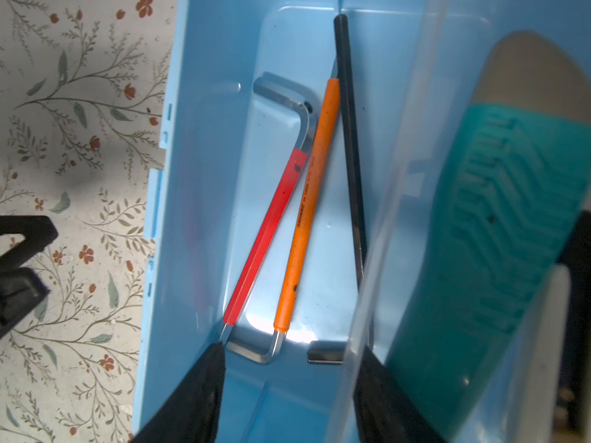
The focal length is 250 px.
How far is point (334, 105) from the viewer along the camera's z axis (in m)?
0.152

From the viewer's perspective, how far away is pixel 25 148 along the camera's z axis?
0.733 feet

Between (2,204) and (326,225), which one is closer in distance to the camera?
(326,225)

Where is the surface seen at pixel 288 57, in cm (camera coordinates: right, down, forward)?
(-0.5, -10.1, 16.0)

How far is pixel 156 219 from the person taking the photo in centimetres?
11.4

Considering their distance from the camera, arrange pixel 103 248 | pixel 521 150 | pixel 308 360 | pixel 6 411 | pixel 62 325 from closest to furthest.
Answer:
pixel 521 150 → pixel 308 360 → pixel 103 248 → pixel 62 325 → pixel 6 411

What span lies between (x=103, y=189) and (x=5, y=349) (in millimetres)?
219

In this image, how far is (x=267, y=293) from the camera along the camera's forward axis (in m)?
0.181

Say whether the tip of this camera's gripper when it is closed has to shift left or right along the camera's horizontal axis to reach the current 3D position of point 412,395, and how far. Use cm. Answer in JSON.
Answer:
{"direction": "right", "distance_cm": 4.1}

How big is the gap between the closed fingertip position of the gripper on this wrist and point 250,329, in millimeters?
101

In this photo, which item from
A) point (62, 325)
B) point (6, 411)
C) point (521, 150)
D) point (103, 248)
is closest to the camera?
point (521, 150)

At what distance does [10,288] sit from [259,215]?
123 mm

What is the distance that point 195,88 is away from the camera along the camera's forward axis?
116 mm

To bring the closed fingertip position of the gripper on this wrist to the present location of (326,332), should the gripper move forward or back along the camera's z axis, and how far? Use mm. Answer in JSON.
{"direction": "forward", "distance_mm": 78}

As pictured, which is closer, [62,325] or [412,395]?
[412,395]

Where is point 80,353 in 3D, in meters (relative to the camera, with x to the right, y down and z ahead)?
(-0.207, 0.119, 0.234)

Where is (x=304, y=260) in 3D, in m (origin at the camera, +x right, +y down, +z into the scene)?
(0.005, 0.025, 0.171)

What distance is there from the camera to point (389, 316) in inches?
6.42

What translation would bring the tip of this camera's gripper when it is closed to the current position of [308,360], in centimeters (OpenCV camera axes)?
(1.3, 4.1, 7.8)

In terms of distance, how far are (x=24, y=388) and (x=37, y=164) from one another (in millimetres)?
225

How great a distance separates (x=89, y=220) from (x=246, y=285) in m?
0.159

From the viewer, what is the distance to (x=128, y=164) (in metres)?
0.200

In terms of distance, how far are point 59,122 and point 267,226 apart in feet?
0.696

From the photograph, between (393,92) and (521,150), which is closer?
(521,150)

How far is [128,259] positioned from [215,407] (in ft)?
0.573

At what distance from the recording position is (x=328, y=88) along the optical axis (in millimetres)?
152

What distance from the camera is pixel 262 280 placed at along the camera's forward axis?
181 millimetres
